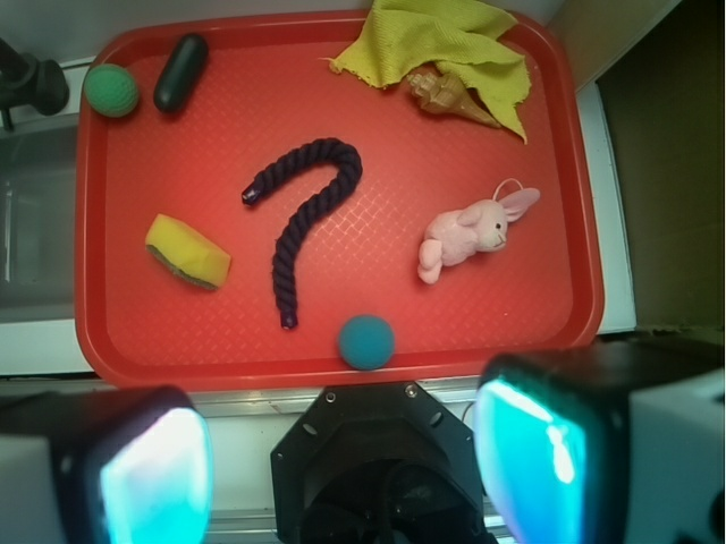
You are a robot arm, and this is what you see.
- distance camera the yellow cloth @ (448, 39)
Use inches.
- Roughly 11.4 inches.
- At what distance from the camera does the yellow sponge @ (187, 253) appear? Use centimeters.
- It's about 26.2 centimeters away.
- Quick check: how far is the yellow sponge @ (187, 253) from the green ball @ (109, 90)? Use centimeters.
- Just about 15.0 centimeters.
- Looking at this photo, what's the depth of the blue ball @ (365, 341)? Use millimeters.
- It's about 266 millimeters away.
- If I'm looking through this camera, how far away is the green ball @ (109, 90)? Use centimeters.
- 27.8 centimeters or so.
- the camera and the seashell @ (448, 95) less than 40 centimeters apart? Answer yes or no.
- yes
